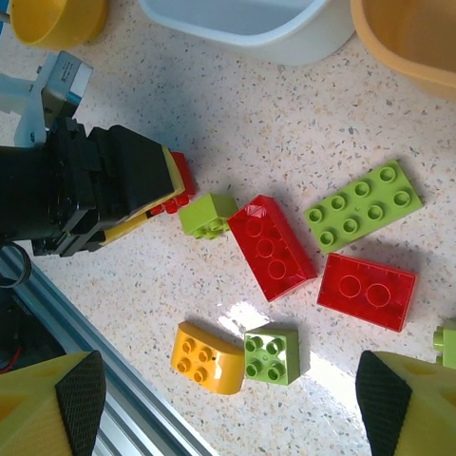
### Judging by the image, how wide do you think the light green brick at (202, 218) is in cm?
Approx. 4.4 centimeters

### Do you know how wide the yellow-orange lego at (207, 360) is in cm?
Approx. 3.5 centimeters

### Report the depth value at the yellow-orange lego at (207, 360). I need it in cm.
Approx. 26.7 centimeters

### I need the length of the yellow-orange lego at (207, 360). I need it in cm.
Approx. 5.8 centimeters

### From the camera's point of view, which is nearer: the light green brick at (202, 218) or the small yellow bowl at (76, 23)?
The light green brick

